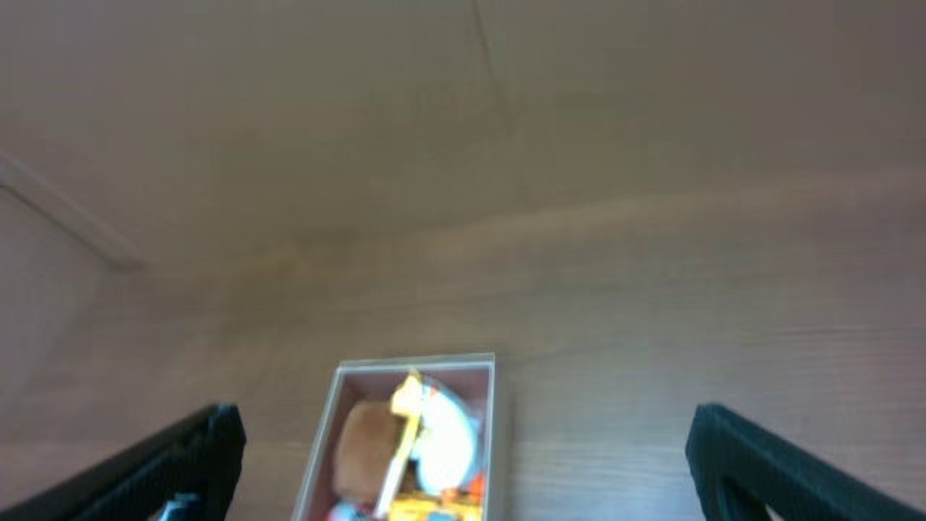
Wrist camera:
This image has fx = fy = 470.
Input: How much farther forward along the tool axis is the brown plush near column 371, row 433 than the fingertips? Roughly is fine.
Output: 0.31 m.
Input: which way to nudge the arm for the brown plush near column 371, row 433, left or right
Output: Left.
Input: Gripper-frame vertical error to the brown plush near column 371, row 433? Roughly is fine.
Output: 0.31 m down.
